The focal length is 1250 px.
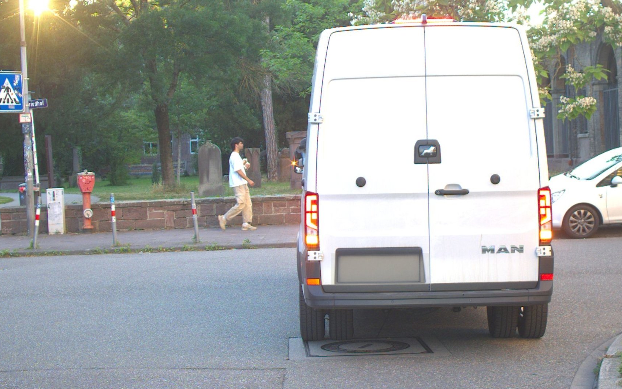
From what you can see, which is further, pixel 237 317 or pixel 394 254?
pixel 237 317

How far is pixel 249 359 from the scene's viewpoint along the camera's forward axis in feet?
32.2

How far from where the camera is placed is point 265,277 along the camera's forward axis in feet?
53.4

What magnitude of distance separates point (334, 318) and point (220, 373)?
39.1 inches

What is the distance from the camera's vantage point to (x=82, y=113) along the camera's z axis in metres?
71.4

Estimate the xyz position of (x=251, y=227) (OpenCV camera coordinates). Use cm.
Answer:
(-121, 66, 2556)

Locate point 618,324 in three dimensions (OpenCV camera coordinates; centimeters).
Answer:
(283, 119, 1154)

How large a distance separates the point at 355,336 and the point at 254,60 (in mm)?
36821

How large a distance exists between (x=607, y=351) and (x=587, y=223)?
1187cm

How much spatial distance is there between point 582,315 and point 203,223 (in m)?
14.6

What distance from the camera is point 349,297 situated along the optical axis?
9.43 meters

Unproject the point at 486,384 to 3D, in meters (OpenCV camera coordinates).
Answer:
(1.21, 1.31, 8.69)

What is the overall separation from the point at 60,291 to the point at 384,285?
7.07 metres

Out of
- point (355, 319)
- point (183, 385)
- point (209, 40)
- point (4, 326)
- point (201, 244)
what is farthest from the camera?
point (209, 40)

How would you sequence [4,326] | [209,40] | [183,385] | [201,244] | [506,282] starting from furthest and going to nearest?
[209,40], [201,244], [4,326], [506,282], [183,385]

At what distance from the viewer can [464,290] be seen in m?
9.45

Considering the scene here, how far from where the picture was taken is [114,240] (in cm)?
2413

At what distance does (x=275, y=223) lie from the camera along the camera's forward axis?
2583cm

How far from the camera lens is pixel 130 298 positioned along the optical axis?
1438 centimetres

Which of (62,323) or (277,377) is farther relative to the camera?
(62,323)

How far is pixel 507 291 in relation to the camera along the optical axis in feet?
30.7

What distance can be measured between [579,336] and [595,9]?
12613mm
